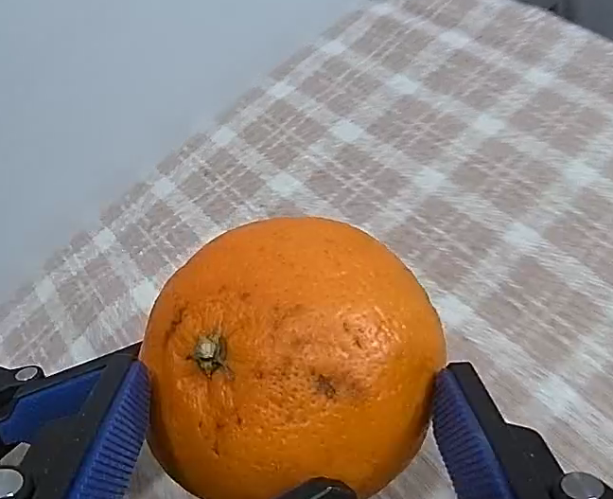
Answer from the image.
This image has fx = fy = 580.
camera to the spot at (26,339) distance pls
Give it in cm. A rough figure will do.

26 cm, roughly.

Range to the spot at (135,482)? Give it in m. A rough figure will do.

The spot at (135,482) sits about 0.20 m away.

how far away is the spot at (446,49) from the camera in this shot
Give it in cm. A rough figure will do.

Close to 27 cm.

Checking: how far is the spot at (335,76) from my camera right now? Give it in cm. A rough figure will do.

Depth: 29 cm.

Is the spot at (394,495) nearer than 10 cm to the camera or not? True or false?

False.

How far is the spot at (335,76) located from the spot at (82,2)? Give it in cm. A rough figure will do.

Approximately 13 cm.

